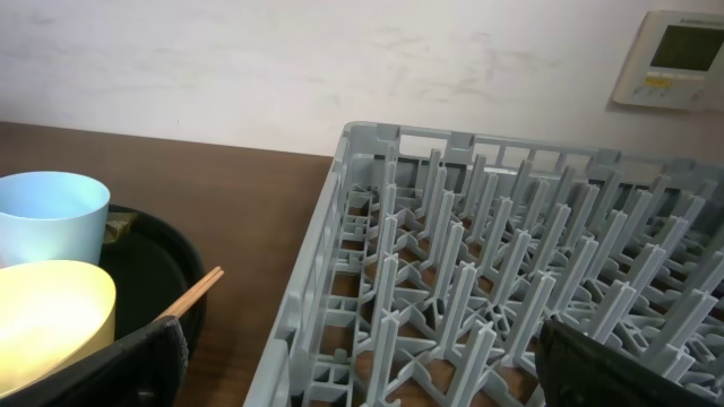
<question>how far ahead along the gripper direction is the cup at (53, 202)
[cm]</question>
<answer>20.4 centimeters</answer>
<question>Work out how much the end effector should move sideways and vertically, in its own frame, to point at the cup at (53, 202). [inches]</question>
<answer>Left: 10.1 inches and down: 2.2 inches</answer>
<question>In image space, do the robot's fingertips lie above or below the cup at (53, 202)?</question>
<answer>Below</answer>
